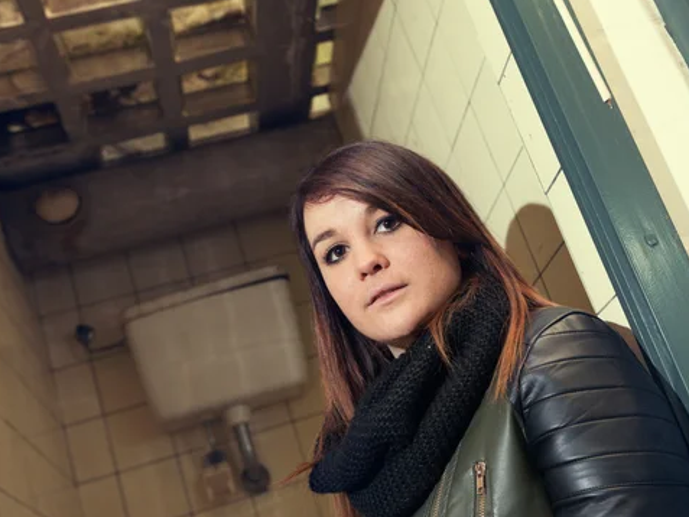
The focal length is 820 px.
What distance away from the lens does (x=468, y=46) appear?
4.48 ft

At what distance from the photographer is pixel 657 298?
926 mm

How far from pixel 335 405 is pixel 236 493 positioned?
1159mm

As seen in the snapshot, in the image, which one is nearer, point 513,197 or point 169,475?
point 513,197

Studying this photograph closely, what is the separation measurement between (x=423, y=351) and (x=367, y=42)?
1242mm

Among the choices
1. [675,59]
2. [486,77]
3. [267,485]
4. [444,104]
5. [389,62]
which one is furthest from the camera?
[267,485]

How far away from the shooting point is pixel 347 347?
4.13ft

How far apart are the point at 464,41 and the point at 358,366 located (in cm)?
58

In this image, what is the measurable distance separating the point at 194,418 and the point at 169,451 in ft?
0.60

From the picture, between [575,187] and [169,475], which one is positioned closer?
[575,187]

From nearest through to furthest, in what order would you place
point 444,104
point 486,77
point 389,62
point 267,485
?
point 486,77 < point 444,104 < point 389,62 < point 267,485

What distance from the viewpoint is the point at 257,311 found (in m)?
2.25

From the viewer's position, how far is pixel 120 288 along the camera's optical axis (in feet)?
8.28

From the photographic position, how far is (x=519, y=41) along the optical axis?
1096 millimetres

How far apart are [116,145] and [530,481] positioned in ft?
6.04

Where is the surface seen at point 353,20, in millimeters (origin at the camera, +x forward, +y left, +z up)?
(2125, -23, 616)

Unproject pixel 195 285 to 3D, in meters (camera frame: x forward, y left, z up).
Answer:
(2.56, 0.47, -0.08)

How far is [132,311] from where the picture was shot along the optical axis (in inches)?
87.6

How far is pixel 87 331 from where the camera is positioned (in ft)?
7.82

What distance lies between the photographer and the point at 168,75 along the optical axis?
7.04ft

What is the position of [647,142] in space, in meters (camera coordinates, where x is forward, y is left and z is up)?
(1.00, -0.37, 0.14)

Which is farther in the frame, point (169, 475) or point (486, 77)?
point (169, 475)

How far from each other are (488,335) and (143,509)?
1633mm
